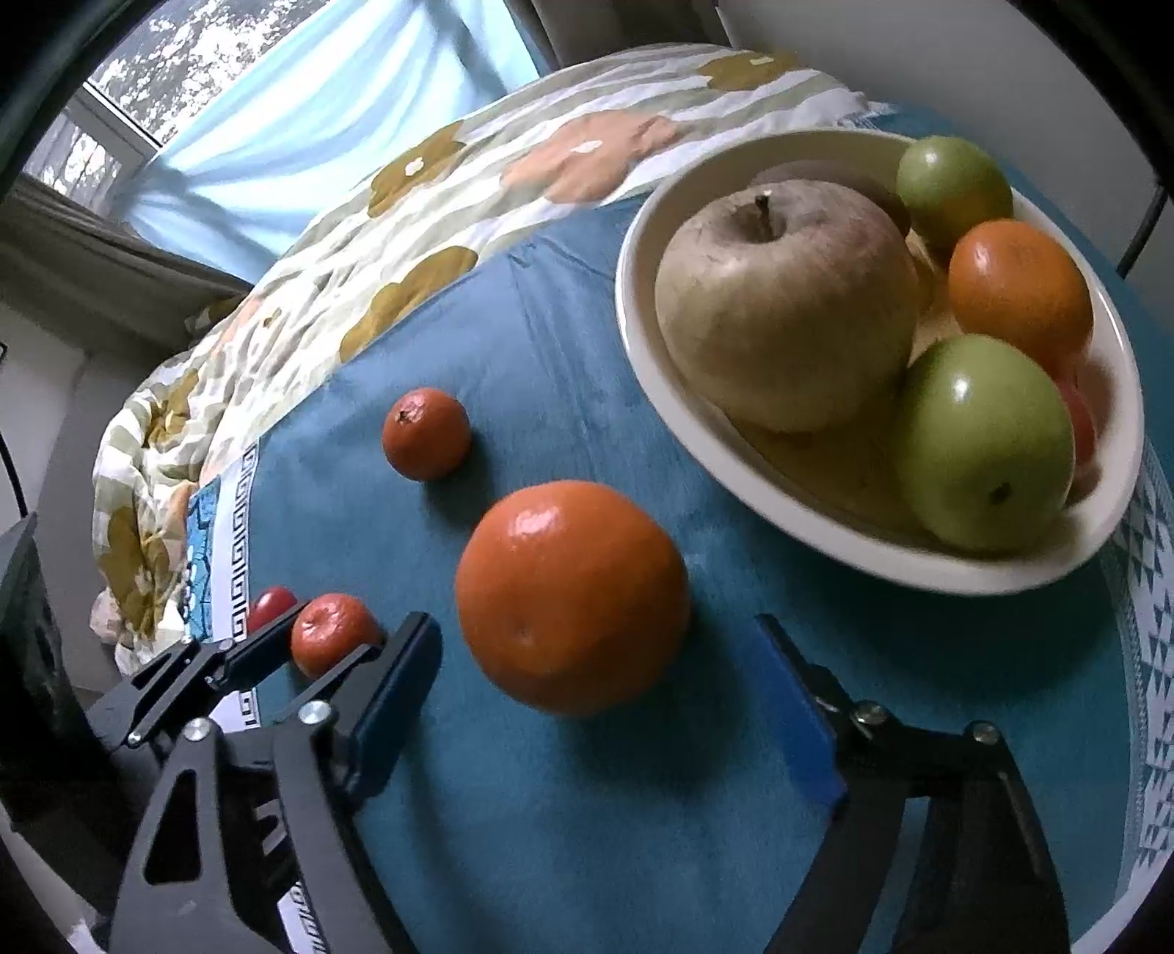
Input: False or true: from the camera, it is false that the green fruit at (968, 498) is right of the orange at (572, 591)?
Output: false
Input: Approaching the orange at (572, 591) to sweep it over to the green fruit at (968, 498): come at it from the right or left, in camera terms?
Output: left
